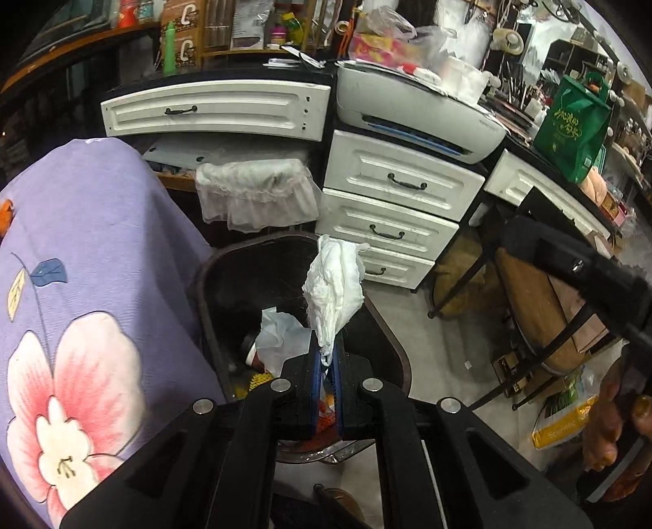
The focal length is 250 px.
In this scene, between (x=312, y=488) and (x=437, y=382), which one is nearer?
(x=312, y=488)

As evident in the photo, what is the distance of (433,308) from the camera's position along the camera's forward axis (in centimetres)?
95.4

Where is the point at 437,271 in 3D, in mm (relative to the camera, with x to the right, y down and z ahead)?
(431, -8, 912)

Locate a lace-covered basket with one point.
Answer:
(253, 191)

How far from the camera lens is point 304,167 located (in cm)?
62.0

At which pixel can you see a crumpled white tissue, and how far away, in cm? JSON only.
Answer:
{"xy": [334, 289], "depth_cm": 10.9}

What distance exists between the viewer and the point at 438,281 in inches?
36.26

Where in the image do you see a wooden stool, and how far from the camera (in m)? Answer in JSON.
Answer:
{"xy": [538, 309], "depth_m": 0.495}

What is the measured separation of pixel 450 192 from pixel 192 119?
73.6 centimetres

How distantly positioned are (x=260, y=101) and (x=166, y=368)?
595mm

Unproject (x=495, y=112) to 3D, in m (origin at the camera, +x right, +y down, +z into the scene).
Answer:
(0.540, -0.517, 0.537)

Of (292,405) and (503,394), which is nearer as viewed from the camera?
(292,405)

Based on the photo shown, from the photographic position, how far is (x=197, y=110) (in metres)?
0.485

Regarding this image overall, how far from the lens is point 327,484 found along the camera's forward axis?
0.550 meters

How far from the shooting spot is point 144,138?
676 mm

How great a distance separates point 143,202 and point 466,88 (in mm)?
599

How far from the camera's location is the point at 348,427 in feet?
0.201

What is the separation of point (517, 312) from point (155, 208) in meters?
0.735

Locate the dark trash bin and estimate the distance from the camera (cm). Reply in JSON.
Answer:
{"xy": [202, 281], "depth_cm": 29.8}

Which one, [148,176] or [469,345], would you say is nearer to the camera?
[148,176]

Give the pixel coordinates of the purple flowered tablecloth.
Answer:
(82, 244)

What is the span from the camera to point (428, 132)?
469mm

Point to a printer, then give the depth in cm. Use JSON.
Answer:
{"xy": [416, 106], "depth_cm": 41.5}
